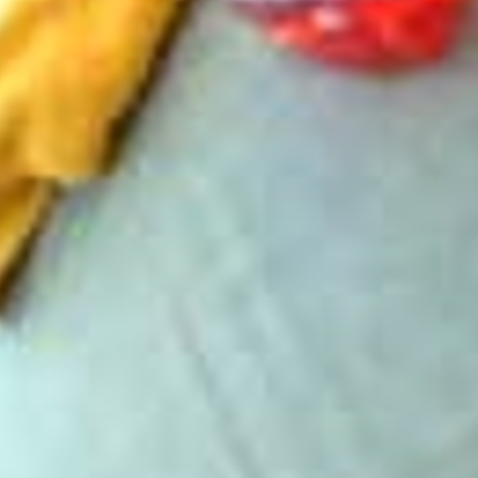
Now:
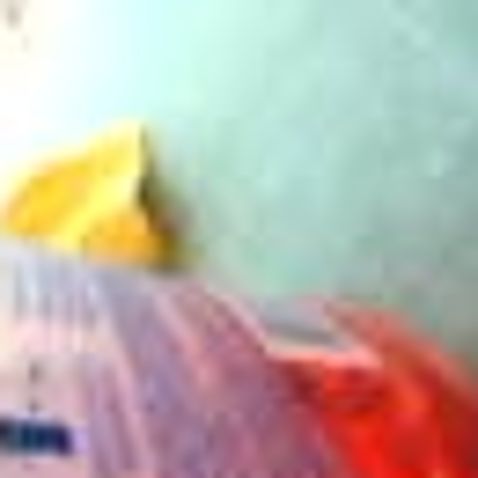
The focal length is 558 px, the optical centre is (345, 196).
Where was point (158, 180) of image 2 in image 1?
out of view
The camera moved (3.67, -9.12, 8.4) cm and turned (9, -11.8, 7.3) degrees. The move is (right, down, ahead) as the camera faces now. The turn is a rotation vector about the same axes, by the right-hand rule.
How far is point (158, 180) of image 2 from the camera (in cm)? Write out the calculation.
Match in image 1: out of view, so can't triangulate
Depth by eye ≈ 19.9 cm
